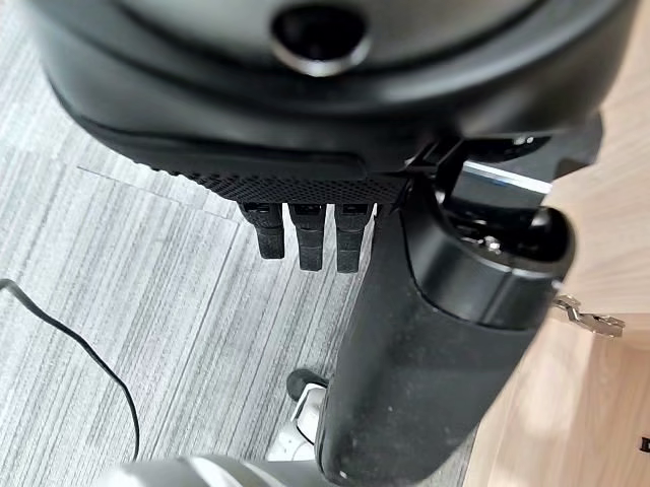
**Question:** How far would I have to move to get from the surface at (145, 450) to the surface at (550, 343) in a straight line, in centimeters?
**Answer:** Somewhere around 67.6 centimeters.

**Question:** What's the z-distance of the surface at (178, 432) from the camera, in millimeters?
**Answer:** The camera is 527 millimeters from the surface at (178, 432).

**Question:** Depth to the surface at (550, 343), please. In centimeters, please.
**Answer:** It's about 44.6 centimeters away.

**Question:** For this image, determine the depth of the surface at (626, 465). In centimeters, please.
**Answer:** Roughly 42.5 centimeters from the viewpoint.

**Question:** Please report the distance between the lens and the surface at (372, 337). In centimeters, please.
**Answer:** Somewhere near 6.2 centimeters.

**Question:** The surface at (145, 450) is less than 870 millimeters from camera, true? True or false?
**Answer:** true

